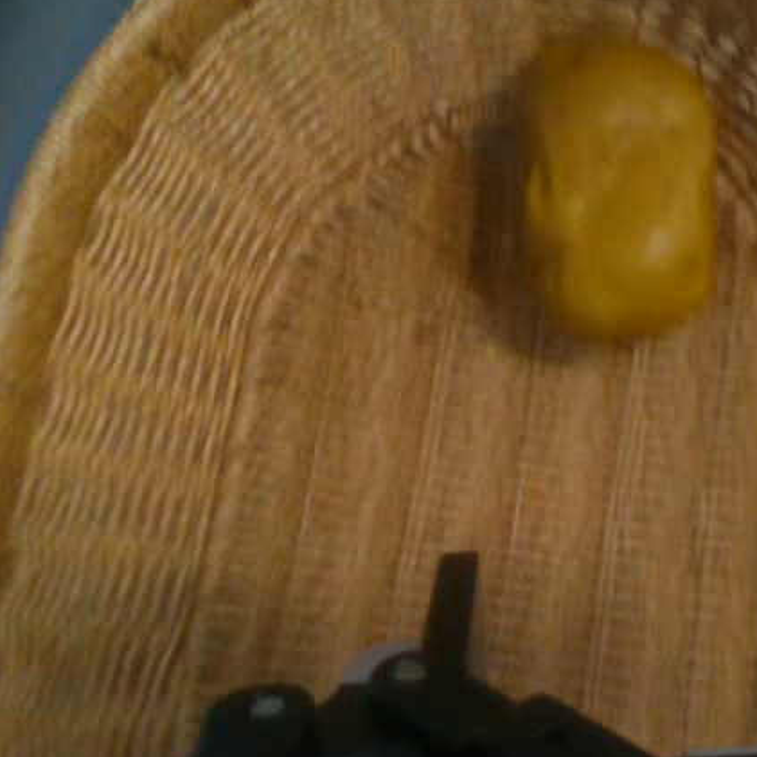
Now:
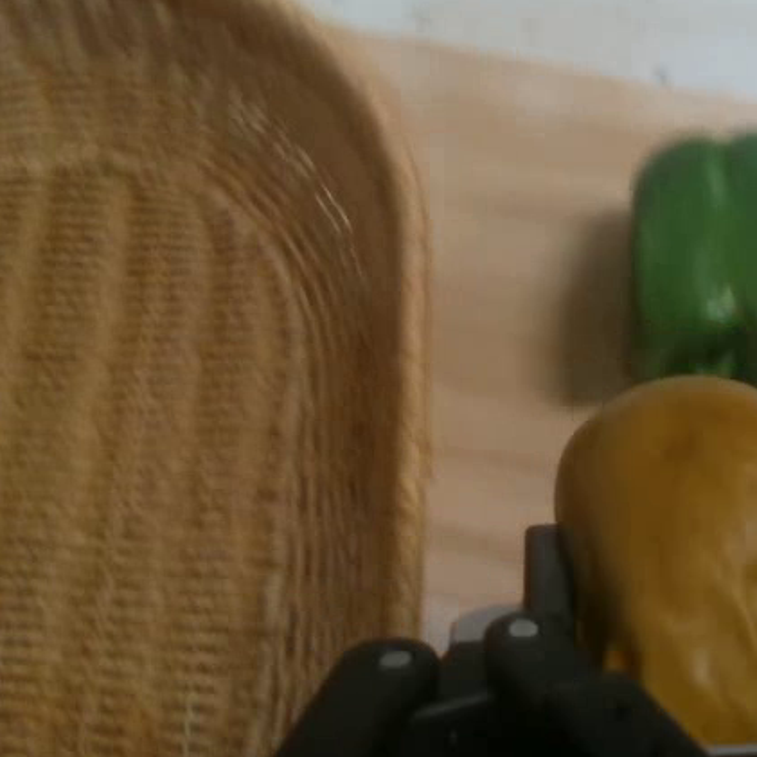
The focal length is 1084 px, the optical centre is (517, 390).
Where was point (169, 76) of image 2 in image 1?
[688, 46]
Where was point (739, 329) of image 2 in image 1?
out of view
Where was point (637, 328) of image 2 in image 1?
out of view
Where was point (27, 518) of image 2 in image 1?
[521, 538]
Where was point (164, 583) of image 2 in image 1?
[660, 628]
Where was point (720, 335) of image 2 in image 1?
out of view
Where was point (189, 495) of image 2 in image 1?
[685, 535]
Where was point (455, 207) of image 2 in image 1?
out of view
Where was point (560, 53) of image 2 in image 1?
out of view
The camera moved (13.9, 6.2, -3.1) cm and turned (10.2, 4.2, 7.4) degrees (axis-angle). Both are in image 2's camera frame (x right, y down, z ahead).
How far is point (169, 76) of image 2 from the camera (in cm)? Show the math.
Same point in image 1: (688, 46)
Lens distortion: small
Corrected for the turn = (688, 46) rotated by (-10.2, -4.2, -7.4) degrees = (571, 237)
Disparity in x = 571 - 169 = 402 px
Pixels from centre = 571 - 517 = 54 px
Depth = (focal length · move right - pixels from centre · move ahead) / disparity = (1084 · 13.9 - 54 · (-3.1)) / 402 = (15067.6 - (-167.4)) / 402 = 15235 / 402 = 37.9 cm
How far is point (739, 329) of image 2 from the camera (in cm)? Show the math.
Same point in image 1: out of view, so can't triangulate
Depth ≈ 31.7 cm
